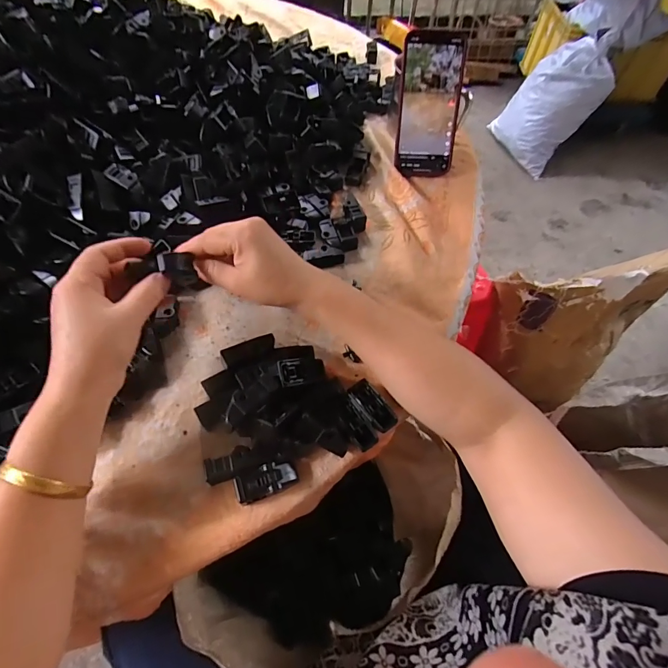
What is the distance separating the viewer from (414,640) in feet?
1.088

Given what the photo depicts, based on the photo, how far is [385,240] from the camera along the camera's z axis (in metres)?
0.452

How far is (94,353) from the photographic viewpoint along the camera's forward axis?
0.260m

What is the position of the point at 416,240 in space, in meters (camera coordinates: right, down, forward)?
(0.095, -0.108, 0.447)

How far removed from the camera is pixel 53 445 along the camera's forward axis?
0.244m

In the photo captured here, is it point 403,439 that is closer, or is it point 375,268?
point 375,268

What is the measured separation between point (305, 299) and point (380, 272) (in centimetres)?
14.0

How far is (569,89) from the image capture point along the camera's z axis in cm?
115.9

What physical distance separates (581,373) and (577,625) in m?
0.746

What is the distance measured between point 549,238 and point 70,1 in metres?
1.354

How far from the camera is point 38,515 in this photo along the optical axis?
0.238 m

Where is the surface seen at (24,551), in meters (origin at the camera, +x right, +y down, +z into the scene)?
(-0.185, 0.130, 0.230)

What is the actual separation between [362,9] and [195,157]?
1.985 metres

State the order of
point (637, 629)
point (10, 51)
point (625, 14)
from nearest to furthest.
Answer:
1. point (637, 629)
2. point (10, 51)
3. point (625, 14)

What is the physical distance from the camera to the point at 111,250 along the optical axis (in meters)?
0.294

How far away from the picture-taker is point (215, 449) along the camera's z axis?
0.328 meters

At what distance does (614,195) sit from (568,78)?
38.2 centimetres

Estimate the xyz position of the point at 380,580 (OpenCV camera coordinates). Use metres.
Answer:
(0.061, 0.320, 0.499)

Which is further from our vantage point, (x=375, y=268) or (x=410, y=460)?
(x=410, y=460)

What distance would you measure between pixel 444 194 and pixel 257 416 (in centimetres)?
37.5

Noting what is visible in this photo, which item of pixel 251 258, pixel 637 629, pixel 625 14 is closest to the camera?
pixel 637 629

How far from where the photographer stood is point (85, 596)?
0.271 meters

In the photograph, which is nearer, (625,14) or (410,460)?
(410,460)
